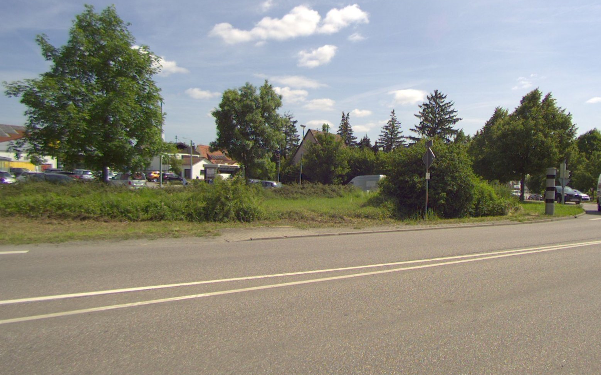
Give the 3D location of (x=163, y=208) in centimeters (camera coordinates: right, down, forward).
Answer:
(-515, 75, 1467)

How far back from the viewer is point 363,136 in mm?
73603

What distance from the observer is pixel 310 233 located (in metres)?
10.7

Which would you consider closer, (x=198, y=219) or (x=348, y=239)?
(x=348, y=239)

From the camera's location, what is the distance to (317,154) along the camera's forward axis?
39.9 m

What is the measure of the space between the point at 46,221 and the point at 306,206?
1144cm

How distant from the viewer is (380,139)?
233 feet

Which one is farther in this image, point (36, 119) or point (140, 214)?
point (36, 119)

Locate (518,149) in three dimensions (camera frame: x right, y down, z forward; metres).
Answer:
(18.99, -3.16, 31.84)

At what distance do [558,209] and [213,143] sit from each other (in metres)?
21.9

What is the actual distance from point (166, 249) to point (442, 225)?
927 cm

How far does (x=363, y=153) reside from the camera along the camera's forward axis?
167ft

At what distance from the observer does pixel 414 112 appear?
6758 cm

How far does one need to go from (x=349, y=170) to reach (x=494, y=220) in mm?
36713

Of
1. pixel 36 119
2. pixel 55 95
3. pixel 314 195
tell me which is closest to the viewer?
pixel 55 95

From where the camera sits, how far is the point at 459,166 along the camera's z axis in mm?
21296

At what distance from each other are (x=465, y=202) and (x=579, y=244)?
1352 cm

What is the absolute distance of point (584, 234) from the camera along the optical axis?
37.2 ft

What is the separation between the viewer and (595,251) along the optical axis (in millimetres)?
8339

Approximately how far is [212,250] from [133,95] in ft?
49.5

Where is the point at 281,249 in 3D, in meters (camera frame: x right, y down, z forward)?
(-0.39, 1.30, 8.25)

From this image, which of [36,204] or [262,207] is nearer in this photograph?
[36,204]

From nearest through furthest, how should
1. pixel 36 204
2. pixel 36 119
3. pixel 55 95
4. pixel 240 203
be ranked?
pixel 36 204
pixel 240 203
pixel 55 95
pixel 36 119
